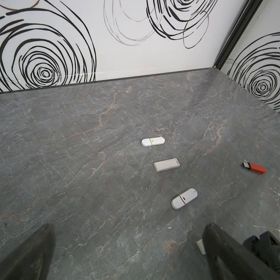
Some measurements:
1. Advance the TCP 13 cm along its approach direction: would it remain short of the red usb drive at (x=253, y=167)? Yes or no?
Yes.
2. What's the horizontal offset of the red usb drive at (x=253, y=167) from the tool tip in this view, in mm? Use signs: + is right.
300
